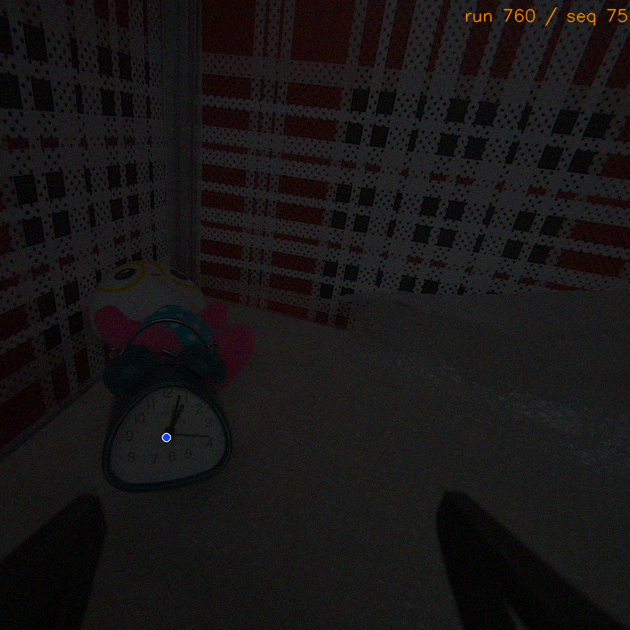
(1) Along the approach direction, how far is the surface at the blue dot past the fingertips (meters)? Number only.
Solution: 0.119
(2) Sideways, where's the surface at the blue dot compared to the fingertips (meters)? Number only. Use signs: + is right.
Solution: -0.069
